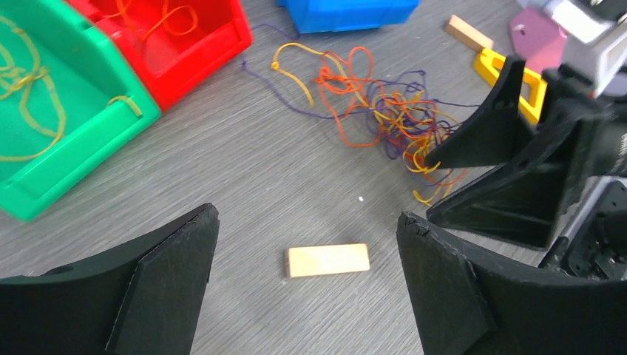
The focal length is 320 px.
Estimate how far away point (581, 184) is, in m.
0.186
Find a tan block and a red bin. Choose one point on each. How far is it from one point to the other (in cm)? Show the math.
Tan block: pixel (328, 261), depth ≈ 28.0 cm
Red bin: pixel (227, 38), depth ≈ 29.6 cm
Gap across the image ≈ 22.3 cm
Depth gap = 29.6 − 28.0 = 1.6 cm
Distance = √(gap across the image² + depth gap²) = √(22.3² + 1.6²) = 22.4 cm
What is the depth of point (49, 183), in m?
0.214
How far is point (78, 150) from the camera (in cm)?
22.3
